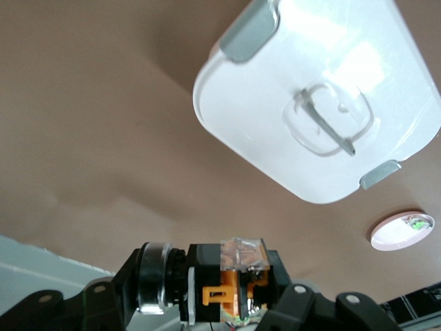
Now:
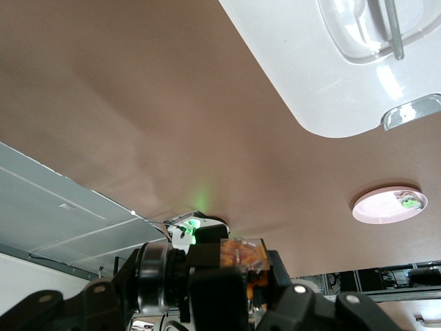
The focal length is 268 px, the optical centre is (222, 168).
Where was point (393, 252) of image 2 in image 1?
[426, 271]
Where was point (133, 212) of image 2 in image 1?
hidden
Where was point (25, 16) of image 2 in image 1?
[83, 163]
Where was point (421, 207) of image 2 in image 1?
[430, 225]
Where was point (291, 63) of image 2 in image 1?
[283, 166]
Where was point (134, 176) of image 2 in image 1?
hidden
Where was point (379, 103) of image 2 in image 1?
[353, 174]
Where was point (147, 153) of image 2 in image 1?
[181, 236]
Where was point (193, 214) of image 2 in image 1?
hidden
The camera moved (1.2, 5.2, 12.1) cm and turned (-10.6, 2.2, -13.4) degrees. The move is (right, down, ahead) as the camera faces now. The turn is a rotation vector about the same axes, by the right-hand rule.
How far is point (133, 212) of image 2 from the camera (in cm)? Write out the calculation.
Match in image 1: hidden, so can't triangulate
Depth by eye ≈ 87.2 cm
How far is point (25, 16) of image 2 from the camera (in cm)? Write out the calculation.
Match in image 1: (83, 163)
Lens distortion: small
Without the rotation = (83, 163) rotated by (10.6, -2.2, 13.4) degrees = (76, 77)
Disparity in y = 77 − 16 = 61 px
Pixels from centre = 77 − 168 = -91 px
Depth = (focal length × move down − pixels from centre × move ahead) ÷ disparity = (268 × 5.2 − (-91) × 12.1) ÷ 61 = (1393.6 − (-1101.1)) ÷ 61 = 2494.7 ÷ 61 = 40.9 cm
